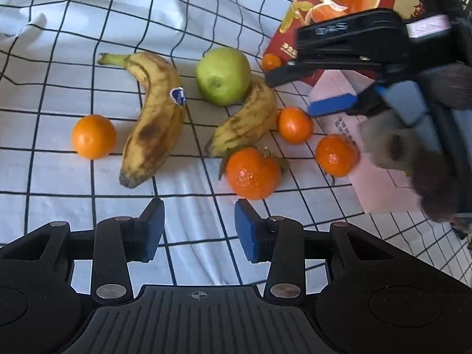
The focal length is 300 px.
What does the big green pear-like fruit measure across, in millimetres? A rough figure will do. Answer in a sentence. The physical width of the big green pear-like fruit comes out to 55 mm.
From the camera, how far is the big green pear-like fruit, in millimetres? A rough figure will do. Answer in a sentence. From the lens, the big green pear-like fruit is about 282 mm away.
